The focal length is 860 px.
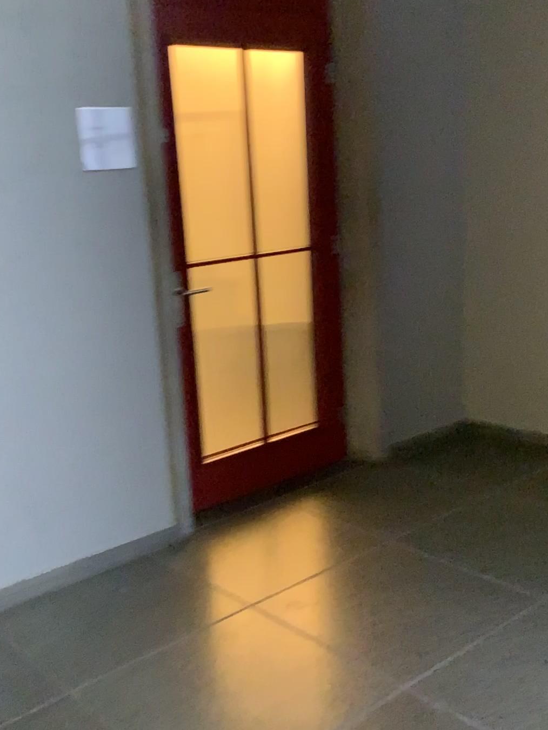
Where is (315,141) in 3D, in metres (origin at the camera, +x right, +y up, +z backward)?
(0.20, 1.06, -4.07)

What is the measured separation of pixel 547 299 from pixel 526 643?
2.07 meters

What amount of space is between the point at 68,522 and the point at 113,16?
185 cm

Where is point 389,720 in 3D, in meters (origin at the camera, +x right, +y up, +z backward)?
(0.31, -0.95, -2.28)

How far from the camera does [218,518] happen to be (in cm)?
374

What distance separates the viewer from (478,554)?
3.26m

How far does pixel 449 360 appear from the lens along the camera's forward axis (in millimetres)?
4666

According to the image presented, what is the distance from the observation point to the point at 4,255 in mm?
2885

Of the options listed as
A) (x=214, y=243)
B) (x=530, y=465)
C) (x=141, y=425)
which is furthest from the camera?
(x=530, y=465)

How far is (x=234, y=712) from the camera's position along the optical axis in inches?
92.6

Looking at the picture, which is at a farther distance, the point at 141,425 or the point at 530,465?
the point at 530,465

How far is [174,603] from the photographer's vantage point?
9.80 ft

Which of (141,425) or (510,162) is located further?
(510,162)

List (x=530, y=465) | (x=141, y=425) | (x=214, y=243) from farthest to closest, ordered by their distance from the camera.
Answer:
(x=530, y=465)
(x=214, y=243)
(x=141, y=425)

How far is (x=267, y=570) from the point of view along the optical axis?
3.21 m

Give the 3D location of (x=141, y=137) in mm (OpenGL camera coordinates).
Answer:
(-492, 846, -3182)

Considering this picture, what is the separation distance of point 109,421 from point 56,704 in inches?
44.1

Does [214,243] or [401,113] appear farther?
[401,113]

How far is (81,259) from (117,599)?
48.4 inches

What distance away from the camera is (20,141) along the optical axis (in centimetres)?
288

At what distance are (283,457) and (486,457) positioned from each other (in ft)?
3.40

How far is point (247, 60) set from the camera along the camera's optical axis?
146 inches

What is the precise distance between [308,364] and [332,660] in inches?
73.5
